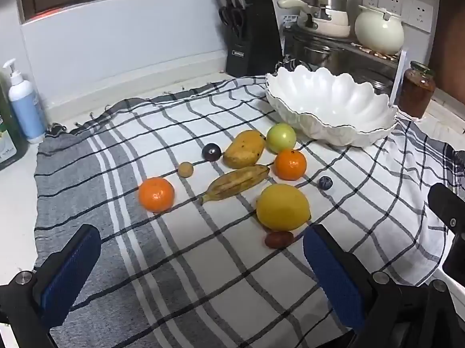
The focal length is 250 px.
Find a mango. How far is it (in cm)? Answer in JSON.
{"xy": [243, 148], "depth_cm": 35.1}
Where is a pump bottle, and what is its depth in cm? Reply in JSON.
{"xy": [24, 102], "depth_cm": 38.3}
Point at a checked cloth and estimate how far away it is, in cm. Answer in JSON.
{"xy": [204, 276], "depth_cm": 23.4}
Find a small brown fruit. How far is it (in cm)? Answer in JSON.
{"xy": [185, 169], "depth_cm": 34.5}
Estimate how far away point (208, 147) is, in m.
0.374
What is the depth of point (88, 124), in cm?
45.9
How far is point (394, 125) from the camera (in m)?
0.327
